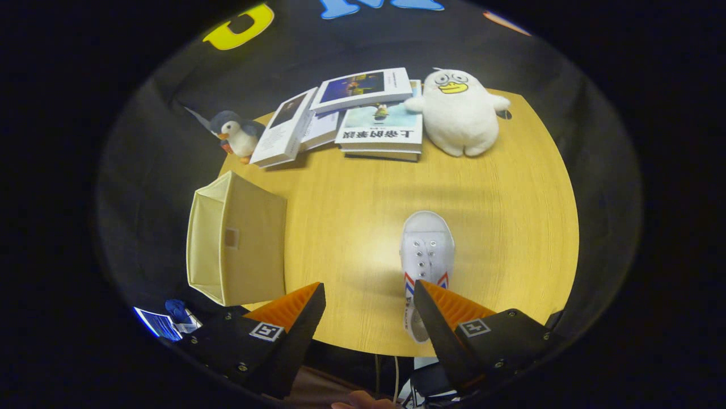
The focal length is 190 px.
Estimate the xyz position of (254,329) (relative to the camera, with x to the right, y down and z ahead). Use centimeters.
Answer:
(-5.7, 6.6, 6.0)

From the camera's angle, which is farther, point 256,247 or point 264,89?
point 264,89

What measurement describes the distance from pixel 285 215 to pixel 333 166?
169mm

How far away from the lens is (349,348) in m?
0.268

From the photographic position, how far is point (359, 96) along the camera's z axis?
32.9 centimetres

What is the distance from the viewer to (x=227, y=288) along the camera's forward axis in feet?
0.685

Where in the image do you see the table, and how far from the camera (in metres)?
(499,227), 0.274 metres

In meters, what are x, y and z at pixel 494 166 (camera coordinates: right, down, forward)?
(0.256, -0.106, 0.309)

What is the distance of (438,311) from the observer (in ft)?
0.310

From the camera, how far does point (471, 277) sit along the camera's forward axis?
0.262 m

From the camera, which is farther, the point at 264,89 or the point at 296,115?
the point at 264,89

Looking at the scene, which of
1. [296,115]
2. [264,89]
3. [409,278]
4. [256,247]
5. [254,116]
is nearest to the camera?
[409,278]

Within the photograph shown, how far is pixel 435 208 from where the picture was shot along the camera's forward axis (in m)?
0.318

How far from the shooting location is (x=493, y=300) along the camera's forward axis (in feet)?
0.769

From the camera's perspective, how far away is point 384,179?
36.4 centimetres

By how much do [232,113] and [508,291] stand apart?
31.61 inches

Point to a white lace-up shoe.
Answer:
(426, 250)

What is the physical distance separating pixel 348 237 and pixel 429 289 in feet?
0.773

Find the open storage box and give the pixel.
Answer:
(235, 244)

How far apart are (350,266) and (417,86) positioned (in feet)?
1.543
